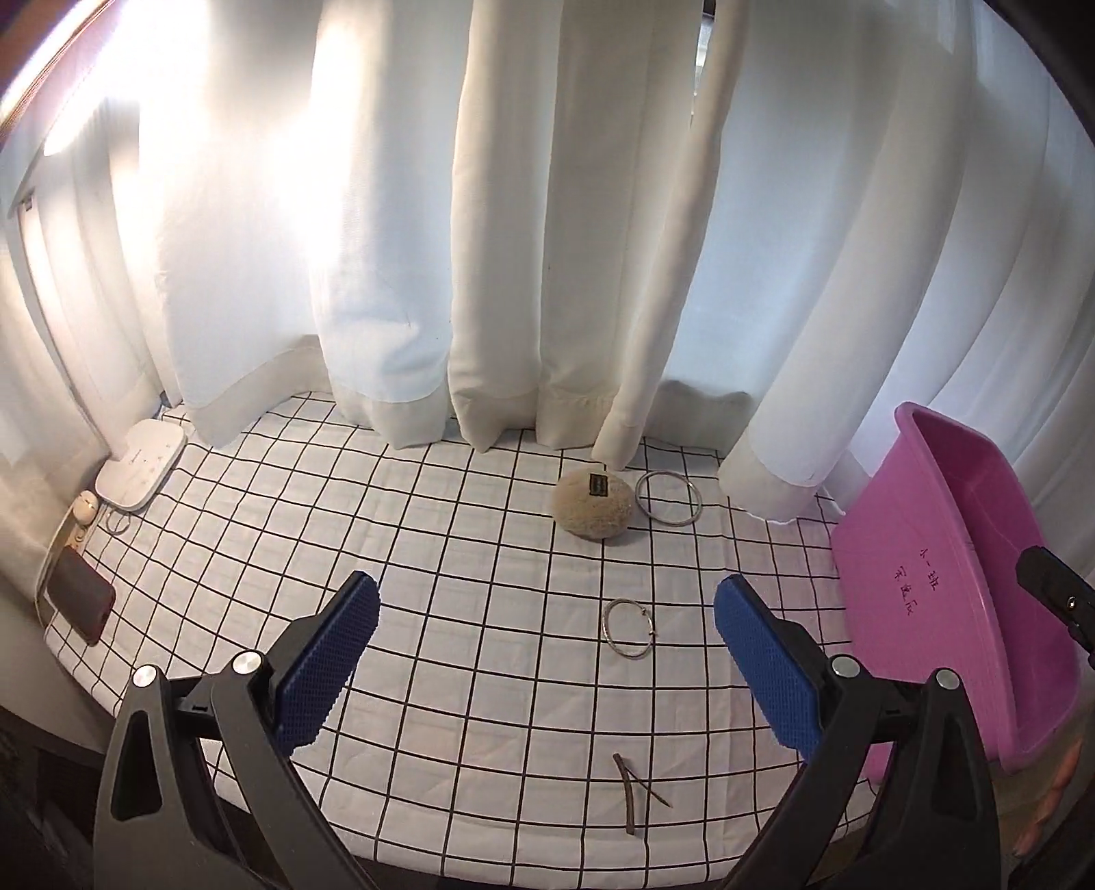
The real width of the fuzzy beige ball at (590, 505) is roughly 73 millimeters.
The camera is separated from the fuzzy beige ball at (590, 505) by 369 millimeters.
